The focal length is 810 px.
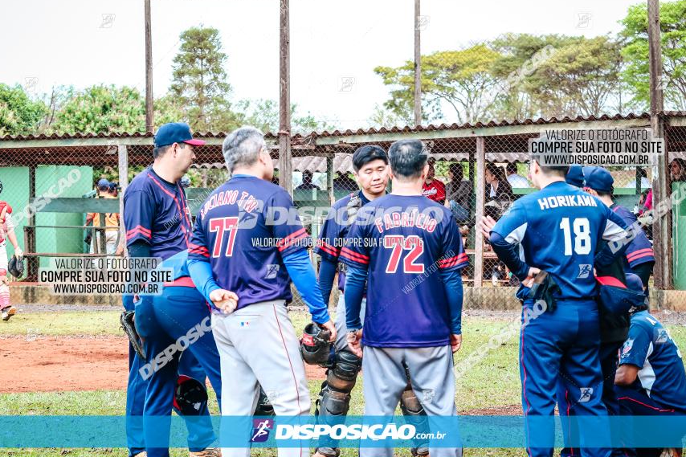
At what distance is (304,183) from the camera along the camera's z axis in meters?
16.8

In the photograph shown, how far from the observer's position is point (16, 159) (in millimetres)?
19245

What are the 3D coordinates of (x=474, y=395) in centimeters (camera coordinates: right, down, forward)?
(120, 153, 744)

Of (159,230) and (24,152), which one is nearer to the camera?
(159,230)

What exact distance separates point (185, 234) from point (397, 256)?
1618mm

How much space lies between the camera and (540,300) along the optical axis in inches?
192

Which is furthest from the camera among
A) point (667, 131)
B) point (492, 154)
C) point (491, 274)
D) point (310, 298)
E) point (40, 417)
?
point (492, 154)

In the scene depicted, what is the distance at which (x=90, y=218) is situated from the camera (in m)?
18.2

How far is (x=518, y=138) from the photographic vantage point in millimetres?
15854

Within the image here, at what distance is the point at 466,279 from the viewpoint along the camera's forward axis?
15744 mm

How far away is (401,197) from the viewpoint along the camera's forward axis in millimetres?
4534

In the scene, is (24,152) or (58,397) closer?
(58,397)

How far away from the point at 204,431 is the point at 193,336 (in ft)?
3.42

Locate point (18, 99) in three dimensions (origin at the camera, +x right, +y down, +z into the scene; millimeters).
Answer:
(-12792, -5104, 32199)

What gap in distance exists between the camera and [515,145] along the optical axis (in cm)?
1583

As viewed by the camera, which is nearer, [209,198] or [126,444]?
[209,198]

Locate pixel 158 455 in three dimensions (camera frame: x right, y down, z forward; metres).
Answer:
(-1.12, 1.38, 4.94)

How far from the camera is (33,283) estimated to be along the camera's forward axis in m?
17.4

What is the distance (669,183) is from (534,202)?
1000 centimetres

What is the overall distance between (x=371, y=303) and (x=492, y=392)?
11.2ft

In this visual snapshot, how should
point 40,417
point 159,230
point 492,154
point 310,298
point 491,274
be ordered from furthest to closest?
point 492,154
point 491,274
point 40,417
point 159,230
point 310,298

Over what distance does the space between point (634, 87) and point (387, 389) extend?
43.4 m

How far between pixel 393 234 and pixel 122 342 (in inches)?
295
